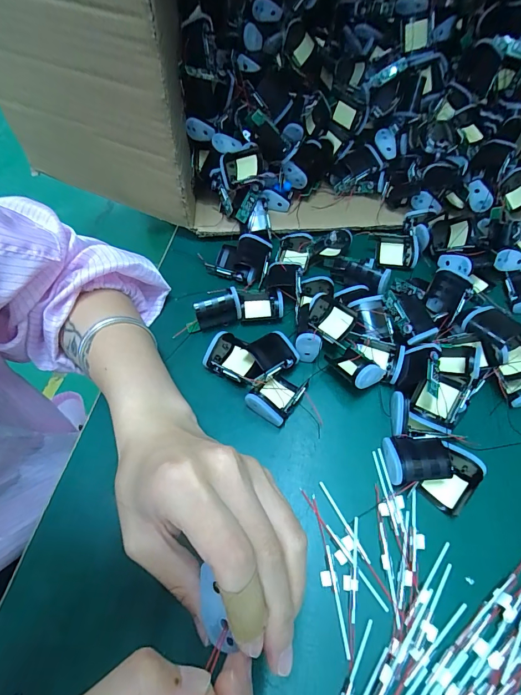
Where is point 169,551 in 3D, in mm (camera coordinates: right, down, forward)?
(-43, 96, 172)

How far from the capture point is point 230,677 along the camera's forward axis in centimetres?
13.7

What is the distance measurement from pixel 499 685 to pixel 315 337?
0.246m

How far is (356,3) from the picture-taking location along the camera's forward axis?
1.410 ft

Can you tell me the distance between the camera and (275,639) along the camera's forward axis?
146mm

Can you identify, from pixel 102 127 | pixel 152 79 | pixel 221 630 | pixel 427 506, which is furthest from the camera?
pixel 102 127

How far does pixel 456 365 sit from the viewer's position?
31.4 centimetres

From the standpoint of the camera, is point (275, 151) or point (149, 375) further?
point (275, 151)

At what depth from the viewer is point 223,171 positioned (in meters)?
0.399

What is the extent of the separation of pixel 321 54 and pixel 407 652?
0.577 m

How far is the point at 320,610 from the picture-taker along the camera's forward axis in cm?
22.6

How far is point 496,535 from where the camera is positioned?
0.812 feet

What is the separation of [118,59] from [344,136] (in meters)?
0.268

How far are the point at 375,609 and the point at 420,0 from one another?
593mm

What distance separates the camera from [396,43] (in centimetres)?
46.2

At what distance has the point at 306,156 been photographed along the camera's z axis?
0.427 metres

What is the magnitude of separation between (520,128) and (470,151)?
7.2cm

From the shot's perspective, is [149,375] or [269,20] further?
[269,20]

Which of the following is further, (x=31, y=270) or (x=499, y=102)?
(x=499, y=102)

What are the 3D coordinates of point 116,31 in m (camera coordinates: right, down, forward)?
(-0.107, -0.237, 0.283)

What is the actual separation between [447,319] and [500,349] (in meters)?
0.058

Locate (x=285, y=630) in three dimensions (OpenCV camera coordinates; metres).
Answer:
(0.011, 0.118, 0.149)

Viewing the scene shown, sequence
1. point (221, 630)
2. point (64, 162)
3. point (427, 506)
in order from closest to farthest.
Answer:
point (221, 630)
point (427, 506)
point (64, 162)
